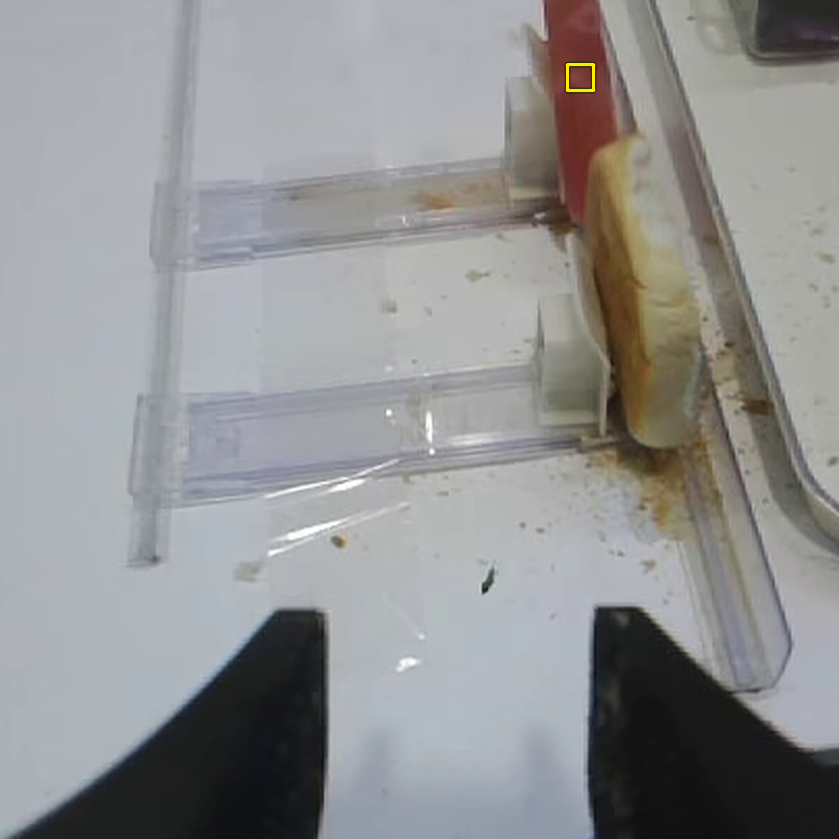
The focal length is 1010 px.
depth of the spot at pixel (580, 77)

approximately 32.0 centimetres

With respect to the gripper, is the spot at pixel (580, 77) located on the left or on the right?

right

